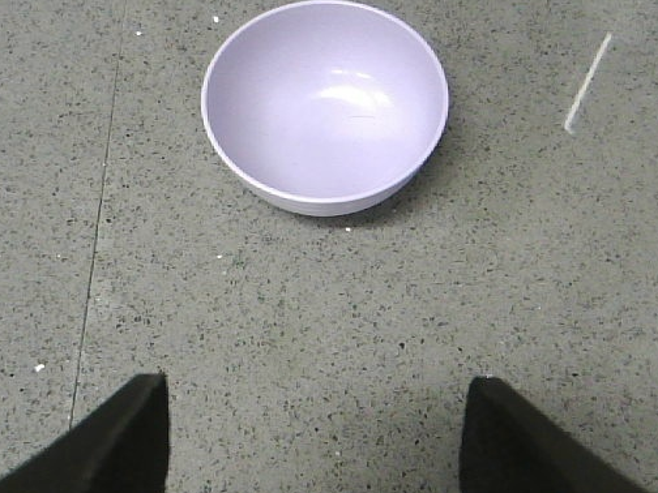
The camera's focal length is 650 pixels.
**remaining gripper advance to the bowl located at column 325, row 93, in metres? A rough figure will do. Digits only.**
0.31

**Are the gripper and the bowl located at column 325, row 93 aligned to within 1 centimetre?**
no

